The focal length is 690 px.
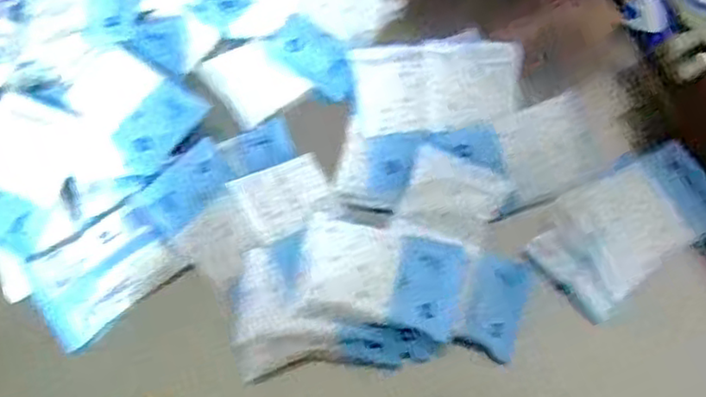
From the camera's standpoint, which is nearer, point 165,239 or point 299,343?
point 299,343

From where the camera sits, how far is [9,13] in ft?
2.384

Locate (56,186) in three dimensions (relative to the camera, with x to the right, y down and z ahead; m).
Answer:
(-0.278, -0.011, 0.650)

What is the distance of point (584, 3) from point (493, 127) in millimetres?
246

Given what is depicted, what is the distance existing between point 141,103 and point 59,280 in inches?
7.05

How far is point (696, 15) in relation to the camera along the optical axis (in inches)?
24.01

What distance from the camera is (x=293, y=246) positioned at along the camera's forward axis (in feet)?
1.893

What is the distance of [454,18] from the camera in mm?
835

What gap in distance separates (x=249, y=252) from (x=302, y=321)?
86 mm

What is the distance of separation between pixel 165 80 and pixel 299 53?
0.435 ft

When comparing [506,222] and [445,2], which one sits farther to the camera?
[445,2]

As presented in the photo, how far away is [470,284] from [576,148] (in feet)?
0.548

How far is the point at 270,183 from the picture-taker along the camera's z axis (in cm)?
62.8

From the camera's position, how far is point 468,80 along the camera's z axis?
626 mm

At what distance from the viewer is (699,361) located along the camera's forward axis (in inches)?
29.97

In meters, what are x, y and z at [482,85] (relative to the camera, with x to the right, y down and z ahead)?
(0.117, -0.102, 0.623)

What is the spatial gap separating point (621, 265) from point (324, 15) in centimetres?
37.5

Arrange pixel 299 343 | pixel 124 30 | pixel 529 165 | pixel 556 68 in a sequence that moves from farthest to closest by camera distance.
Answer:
pixel 556 68, pixel 124 30, pixel 529 165, pixel 299 343

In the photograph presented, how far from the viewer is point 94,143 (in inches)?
25.64

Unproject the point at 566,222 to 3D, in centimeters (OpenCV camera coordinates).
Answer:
(17.9, 2.0, 58.0)

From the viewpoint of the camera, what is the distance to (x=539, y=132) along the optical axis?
0.624 m

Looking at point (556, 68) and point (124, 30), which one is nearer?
point (124, 30)

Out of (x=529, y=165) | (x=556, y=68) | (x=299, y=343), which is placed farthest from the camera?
(x=556, y=68)
